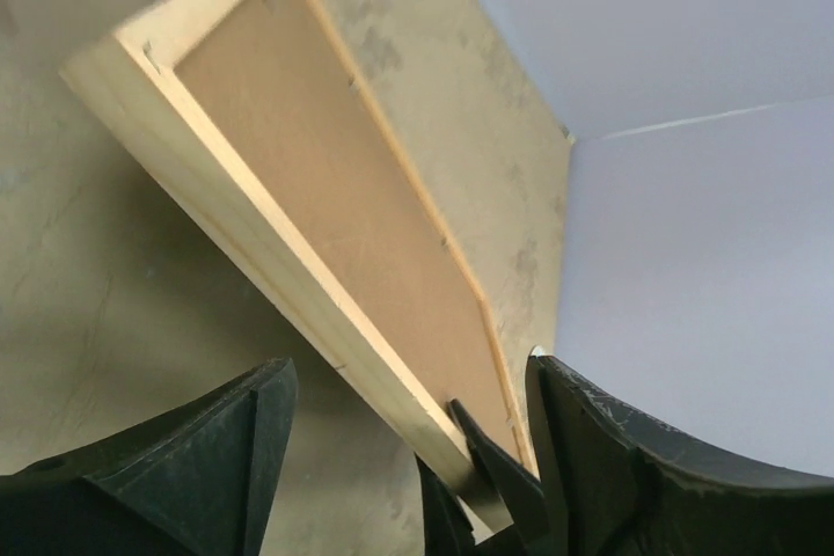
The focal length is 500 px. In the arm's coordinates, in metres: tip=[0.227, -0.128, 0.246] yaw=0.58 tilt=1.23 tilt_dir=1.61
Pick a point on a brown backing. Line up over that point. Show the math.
Brown backing: at (265, 78)
Going straight down, the gripper lands at: (81, 350)
Error right in the image ~ 0.035 m
Error up in the image ~ 0.145 m
Image right, in the arm's axes = (cos(yaw), sin(yaw)) = (cos(0.58), sin(0.58)) = (0.836, 0.548)
Image up, in the arm's axes = (-sin(yaw), cos(yaw)) = (-0.548, 0.836)
Move = error right * image right + error up * image up = 0.035 * (0.836, 0.548) + 0.145 * (-0.548, 0.836) = (-0.050, 0.140) m
Goal = tip + move = (0.227, -0.128) + (-0.050, 0.140) = (0.177, 0.012) m
Length of the move = sqrt((-0.050)**2 + 0.140**2) = 0.149 m
Lined up to begin with (within 0.02 m)? 0.149 >= 0.02, so no
